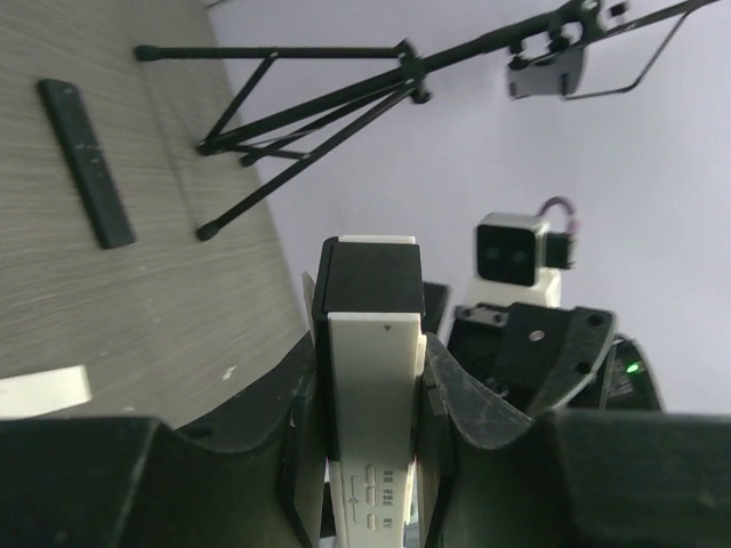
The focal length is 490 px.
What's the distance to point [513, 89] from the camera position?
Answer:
Roughly 71.6 cm from the viewpoint.
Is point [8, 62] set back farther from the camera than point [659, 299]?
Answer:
No.
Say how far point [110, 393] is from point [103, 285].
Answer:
Somewhere around 9.2 cm.
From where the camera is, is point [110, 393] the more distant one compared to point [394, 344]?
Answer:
Yes.
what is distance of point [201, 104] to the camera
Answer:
Close to 70.9 cm.
